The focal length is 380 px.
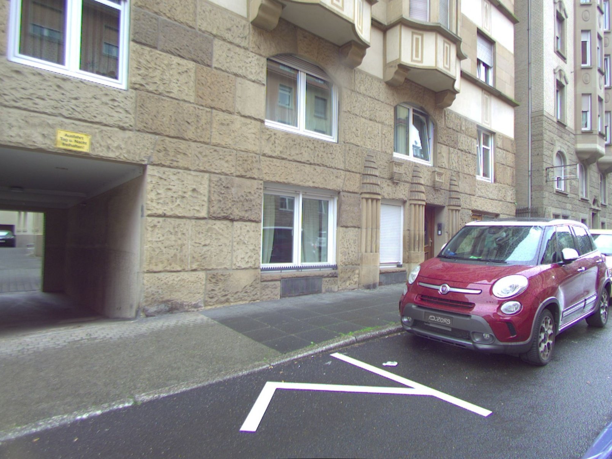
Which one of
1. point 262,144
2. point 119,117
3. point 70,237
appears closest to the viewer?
point 119,117

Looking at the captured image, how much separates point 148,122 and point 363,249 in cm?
516

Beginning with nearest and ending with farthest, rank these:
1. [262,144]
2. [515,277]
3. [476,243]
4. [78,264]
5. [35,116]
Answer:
[515,277] < [35,116] < [476,243] < [262,144] < [78,264]

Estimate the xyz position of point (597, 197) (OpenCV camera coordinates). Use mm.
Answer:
(16716, -1741, 20951)

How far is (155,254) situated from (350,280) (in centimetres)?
433

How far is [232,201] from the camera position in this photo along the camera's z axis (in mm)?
6844

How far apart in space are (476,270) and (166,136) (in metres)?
4.95

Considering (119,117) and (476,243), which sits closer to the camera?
(119,117)

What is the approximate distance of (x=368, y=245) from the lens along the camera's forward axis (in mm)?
8819

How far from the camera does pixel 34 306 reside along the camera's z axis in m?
9.70

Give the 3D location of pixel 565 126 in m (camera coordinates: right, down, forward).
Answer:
(12.46, -4.73, 17.57)

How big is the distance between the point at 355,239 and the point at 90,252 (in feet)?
20.8

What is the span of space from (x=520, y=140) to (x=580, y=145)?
4526 millimetres

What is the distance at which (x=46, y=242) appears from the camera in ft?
42.6

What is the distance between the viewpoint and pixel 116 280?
7276 millimetres

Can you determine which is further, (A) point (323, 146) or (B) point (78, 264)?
(B) point (78, 264)

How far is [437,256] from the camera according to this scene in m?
5.24

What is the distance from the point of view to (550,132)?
1639 cm

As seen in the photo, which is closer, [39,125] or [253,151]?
[39,125]

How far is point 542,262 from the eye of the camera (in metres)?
4.35

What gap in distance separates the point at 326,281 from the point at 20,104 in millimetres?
5792

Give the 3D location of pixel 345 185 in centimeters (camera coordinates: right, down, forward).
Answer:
(91, -96, 854)

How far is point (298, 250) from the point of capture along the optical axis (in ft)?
26.2
